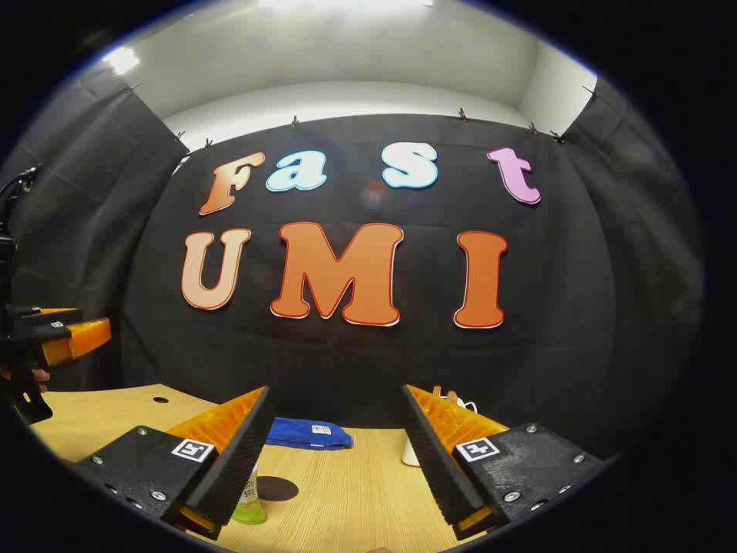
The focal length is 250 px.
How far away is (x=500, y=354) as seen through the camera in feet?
1.816

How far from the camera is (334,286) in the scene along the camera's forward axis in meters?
0.630

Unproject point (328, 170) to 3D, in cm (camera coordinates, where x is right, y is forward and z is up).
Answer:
(-13.5, 81.4, 43.7)

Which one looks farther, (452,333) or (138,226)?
(138,226)

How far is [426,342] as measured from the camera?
1.906 ft

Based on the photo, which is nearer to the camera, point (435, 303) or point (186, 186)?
point (435, 303)

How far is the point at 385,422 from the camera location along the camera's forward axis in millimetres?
565

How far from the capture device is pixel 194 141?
120.1 centimetres

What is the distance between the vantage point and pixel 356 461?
1.288 ft

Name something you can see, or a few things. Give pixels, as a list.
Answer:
- dark round coaster (277, 488)
- water bottle (249, 503)

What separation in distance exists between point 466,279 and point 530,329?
251mm

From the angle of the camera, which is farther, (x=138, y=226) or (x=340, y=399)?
(x=138, y=226)

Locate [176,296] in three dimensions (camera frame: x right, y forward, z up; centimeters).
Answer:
(-66.4, 66.5, -7.4)

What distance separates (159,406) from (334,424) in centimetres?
53.8

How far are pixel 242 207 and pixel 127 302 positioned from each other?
2.301 ft

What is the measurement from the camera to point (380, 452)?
0.441 m

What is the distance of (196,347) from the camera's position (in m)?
0.607

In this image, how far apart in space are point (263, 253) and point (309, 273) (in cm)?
17.3
